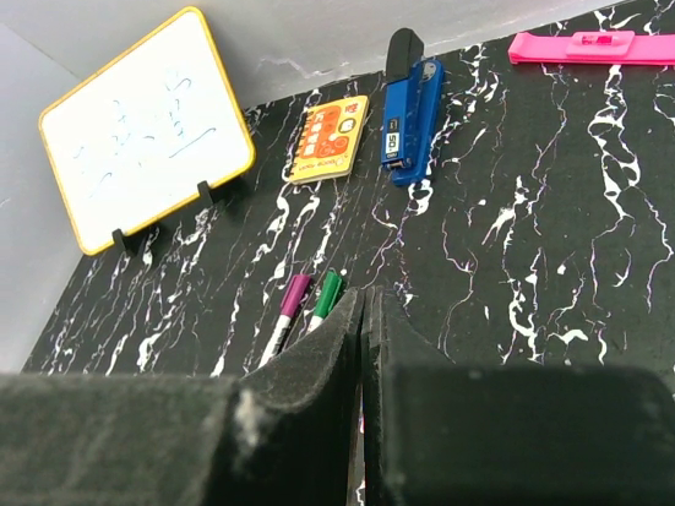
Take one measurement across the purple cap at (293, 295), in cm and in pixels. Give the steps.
True size ≈ 3.8 cm
Endpoints: (285, 314), (302, 275)
Size in the image = √((302 - 285)² + (314 - 275)²) = 43 px
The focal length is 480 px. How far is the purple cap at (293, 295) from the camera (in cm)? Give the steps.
Distance from the camera = focal length × true size / size in the image = 480 × 3.8 / 43 = 42.4 cm
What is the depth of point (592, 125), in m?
0.373
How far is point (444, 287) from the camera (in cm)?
37.0
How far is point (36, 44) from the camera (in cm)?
69.0
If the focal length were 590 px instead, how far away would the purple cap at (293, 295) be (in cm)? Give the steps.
Distance from the camera = focal length × true size / size in the image = 590 × 3.8 / 43 = 52.1 cm
